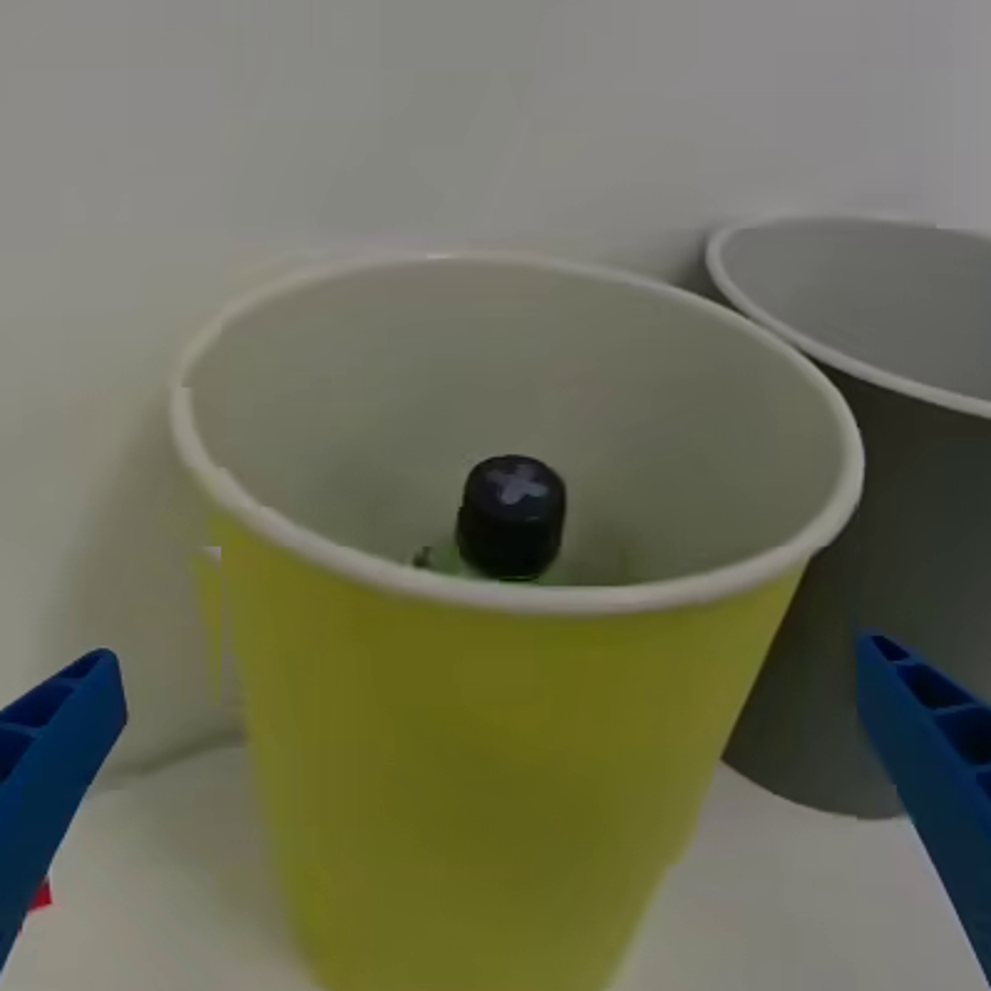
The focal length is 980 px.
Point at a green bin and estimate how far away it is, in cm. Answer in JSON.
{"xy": [488, 810], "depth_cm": 26.8}
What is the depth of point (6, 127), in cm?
29.2
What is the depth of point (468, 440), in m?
0.402
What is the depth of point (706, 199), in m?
0.439
